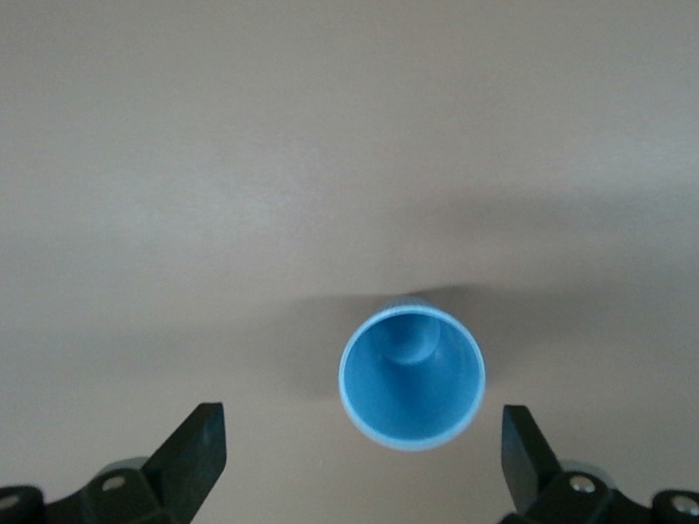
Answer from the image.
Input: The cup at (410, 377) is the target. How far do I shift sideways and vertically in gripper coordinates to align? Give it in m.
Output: 0.023 m right, then 0.046 m down
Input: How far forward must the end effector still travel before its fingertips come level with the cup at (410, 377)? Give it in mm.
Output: Roughly 185 mm
